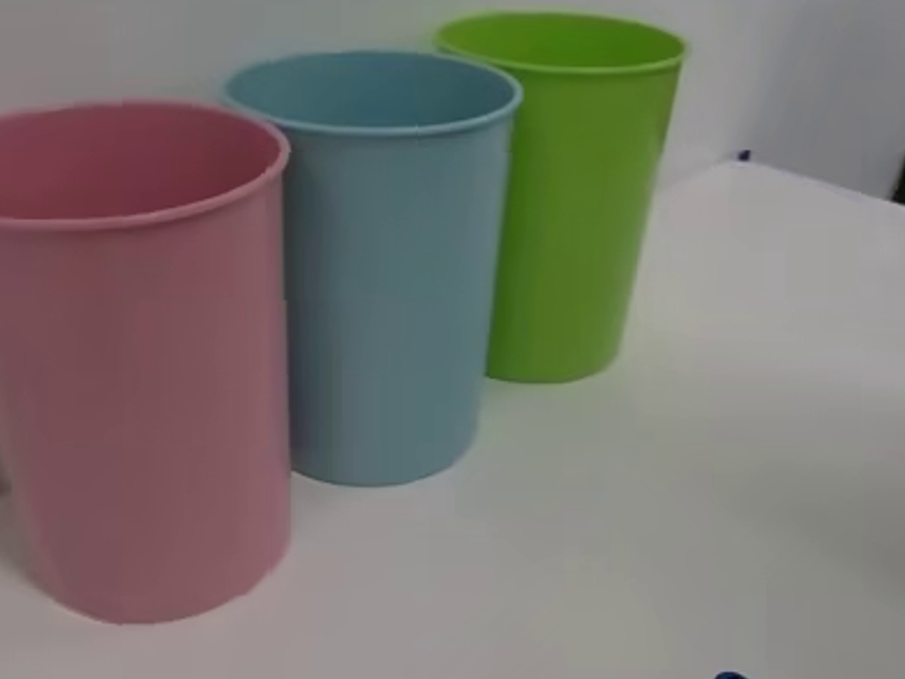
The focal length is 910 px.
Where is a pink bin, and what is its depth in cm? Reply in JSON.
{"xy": [125, 359], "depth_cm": 38.0}
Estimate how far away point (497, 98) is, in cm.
51.7
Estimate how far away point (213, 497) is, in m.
0.443
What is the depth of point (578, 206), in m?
0.583
